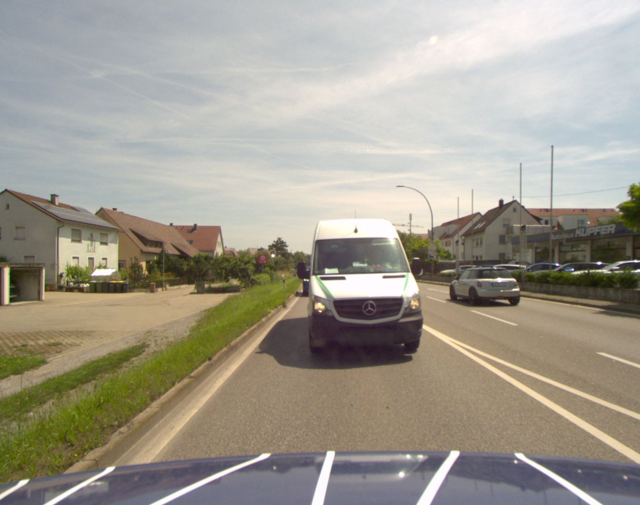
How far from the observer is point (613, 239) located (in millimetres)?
26293

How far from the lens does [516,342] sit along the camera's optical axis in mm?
7534

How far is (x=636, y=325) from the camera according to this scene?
8.83 m

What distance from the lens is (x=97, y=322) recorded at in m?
14.8

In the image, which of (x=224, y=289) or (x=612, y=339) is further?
(x=224, y=289)

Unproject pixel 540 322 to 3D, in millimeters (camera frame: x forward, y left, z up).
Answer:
(9772, -6048, -1923)

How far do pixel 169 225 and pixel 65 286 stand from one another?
130 ft

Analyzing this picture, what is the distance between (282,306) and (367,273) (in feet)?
24.1

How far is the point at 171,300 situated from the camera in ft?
85.6

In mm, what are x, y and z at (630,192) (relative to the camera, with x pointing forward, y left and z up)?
(11499, -9959, 1898)

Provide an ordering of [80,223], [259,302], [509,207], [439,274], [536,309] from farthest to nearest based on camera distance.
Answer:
[509,207] > [80,223] > [439,274] > [259,302] > [536,309]

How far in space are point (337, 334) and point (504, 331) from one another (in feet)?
17.2

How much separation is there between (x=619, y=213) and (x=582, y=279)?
12.9 ft

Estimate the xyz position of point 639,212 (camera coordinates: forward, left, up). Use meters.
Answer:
(10.82, -9.68, 1.18)

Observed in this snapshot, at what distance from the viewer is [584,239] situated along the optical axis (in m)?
27.9

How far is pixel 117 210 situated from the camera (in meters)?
54.9

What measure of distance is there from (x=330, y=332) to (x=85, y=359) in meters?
6.57

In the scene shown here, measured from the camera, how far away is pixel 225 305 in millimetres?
19045

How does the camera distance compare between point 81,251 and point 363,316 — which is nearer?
point 363,316

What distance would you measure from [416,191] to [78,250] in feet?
113

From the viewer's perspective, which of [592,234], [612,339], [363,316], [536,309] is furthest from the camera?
[592,234]

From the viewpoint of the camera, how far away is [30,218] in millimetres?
34748

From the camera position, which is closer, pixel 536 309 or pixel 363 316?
pixel 363 316
